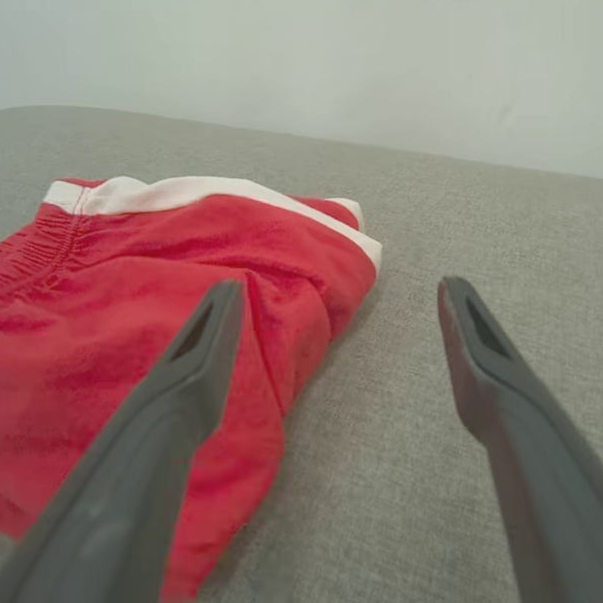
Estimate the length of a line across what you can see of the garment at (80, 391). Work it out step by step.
Real size ≈ 14.9 cm
Edge pixels: (7, 534), (190, 177)
Size in the image = √((190 − 7)² + (534 − 177)²) = 401 px
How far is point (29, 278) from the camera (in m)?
0.185
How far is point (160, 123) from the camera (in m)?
0.474
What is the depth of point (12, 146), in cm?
41.9
